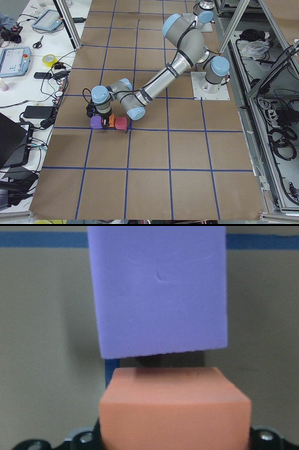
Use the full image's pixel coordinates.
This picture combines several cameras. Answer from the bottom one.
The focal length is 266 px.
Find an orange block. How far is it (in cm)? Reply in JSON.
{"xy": [176, 426], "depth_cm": 11.4}
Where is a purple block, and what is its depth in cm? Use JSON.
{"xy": [159, 291], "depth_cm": 11.4}
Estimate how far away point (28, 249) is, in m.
0.17
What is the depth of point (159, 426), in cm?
11.4
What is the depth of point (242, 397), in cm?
11.8
